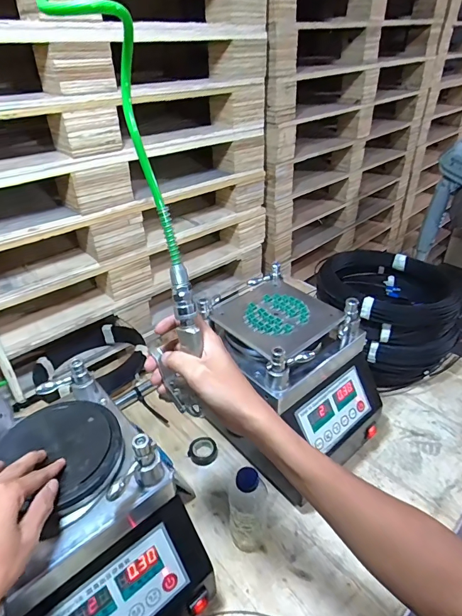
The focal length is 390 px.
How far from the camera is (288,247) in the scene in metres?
1.43

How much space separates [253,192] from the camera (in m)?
1.21

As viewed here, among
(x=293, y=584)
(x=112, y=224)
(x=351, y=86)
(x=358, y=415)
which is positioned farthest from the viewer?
(x=351, y=86)

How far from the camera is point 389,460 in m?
0.74

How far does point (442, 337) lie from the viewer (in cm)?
82.0

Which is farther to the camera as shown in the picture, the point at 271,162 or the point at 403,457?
the point at 271,162

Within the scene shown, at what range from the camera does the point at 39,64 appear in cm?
79.3

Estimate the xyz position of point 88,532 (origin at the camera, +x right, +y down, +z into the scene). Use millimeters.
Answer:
(-152, 239, 422)

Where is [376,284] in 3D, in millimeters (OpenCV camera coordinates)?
(387, -64, 1039)

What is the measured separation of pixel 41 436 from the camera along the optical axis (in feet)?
1.60

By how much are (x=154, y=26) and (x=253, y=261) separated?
0.72 metres

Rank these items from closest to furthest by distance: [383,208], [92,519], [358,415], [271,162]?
[92,519]
[358,415]
[271,162]
[383,208]

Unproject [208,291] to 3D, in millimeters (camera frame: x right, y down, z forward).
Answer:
(-74, -57, 1306)

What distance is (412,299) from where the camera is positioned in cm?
100.0

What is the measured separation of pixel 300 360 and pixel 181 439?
0.35 metres

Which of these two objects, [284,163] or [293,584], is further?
[284,163]

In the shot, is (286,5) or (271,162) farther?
(271,162)

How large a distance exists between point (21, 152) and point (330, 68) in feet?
3.47

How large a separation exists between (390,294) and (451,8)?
119.7cm

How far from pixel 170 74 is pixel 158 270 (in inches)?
28.83

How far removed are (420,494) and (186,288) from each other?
58.3 centimetres

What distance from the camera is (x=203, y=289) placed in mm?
1306

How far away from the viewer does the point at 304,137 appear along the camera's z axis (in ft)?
5.45
